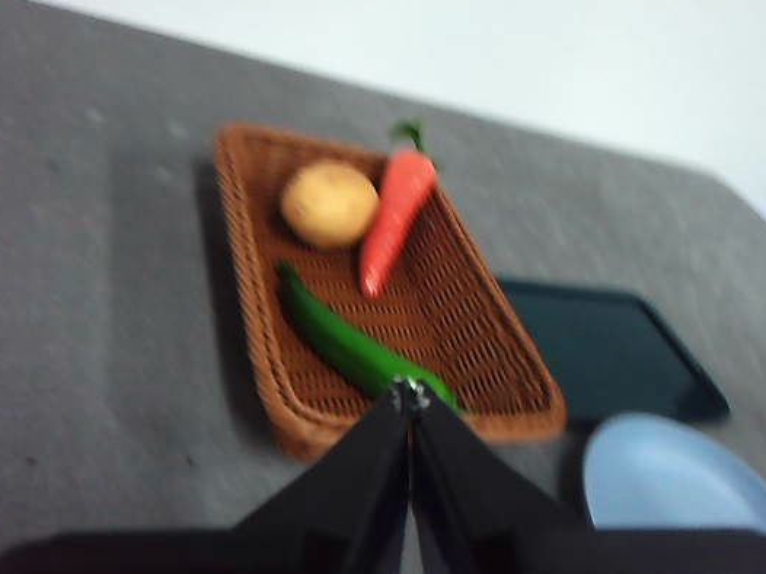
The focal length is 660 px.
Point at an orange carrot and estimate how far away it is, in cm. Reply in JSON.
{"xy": [396, 214], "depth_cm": 51.6}
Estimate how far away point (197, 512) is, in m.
0.331
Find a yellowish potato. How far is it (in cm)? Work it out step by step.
Position in the image: (328, 203)
Edges: (295, 170), (361, 236)
Size in pixels = sqrt((361 - 295)**2 + (236 - 170)**2) = 93 px
Real size ~ 6.9 cm
Depth = focal length * real size / size in pixels = 660 * 6.9 / 93 = 49.0 cm
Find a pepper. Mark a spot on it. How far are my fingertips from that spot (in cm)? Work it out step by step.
Where the fingertips would meet: pixel (409, 402), depth ~ 13.3 cm
Pepper: pixel (348, 335), depth ~ 41.2 cm
Forward = object depth - fingertip depth = 41.2 - 13.3 = 27.9 cm
Right of the fingertips ~ -3.8 cm
Down from the fingertips ~ 1.5 cm
Distance = sqrt(forward**2 + right**2 + down**2) = sqrt(27.9**2 + (-3.8)**2 + 1.5**2) = 28.2 cm
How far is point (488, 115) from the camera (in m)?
0.924
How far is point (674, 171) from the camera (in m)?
1.106
